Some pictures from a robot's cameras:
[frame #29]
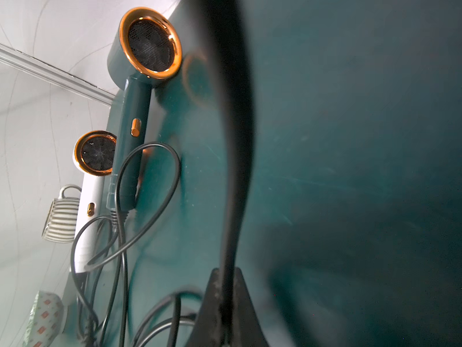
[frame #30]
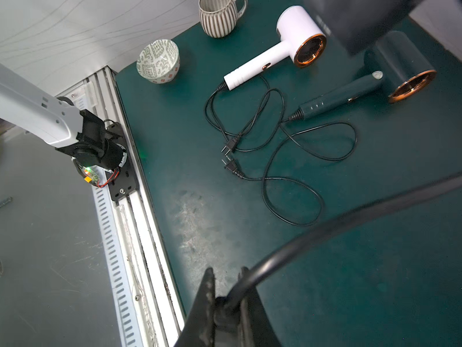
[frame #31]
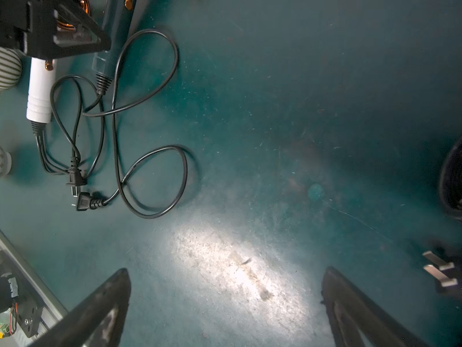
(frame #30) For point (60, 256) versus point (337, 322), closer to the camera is point (337, 322).
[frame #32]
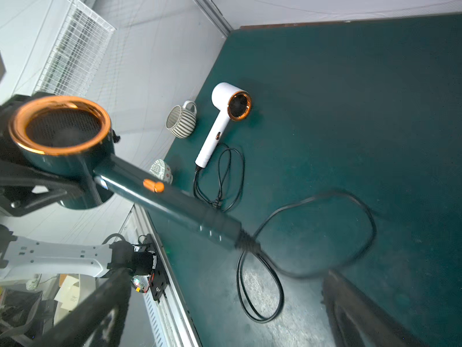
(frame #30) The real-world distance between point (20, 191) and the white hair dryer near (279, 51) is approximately seventy-eight centimetres.
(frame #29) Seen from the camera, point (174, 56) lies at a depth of twenty-six centimetres.
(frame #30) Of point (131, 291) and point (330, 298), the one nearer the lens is point (330, 298).
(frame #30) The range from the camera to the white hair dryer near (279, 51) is forty-six centimetres.
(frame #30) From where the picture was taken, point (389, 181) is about thirty-eight centimetres away.
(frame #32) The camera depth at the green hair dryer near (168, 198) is nineteen centimetres.
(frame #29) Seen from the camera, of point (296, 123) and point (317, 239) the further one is point (296, 123).
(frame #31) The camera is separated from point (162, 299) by twenty-six centimetres.
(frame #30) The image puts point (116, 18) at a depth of fifty-one centimetres.
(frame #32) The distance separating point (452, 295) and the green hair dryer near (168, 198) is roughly thirty-four centimetres.
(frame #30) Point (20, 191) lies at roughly fifty-three centimetres from the camera.
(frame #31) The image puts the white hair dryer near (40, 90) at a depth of thirty-five centimetres.
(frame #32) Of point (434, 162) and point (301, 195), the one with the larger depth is point (301, 195).
